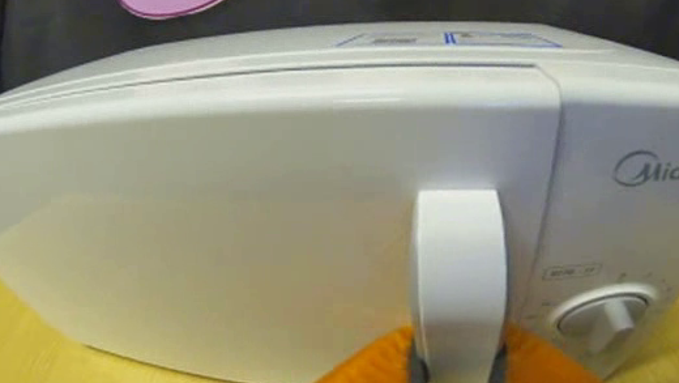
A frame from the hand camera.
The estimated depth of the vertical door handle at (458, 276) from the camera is 4 inches.
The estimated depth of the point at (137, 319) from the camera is 8 inches.
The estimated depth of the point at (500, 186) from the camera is 4 inches.
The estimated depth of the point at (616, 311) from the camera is 5 inches.
